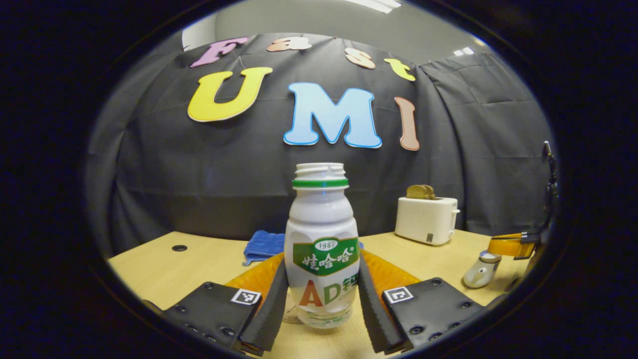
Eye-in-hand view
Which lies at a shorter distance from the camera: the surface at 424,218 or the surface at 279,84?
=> The surface at 424,218.
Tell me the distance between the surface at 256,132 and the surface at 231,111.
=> 14.0 centimetres.
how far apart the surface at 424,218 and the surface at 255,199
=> 56.1 centimetres.
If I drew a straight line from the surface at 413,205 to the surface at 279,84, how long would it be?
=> 71.1 centimetres.
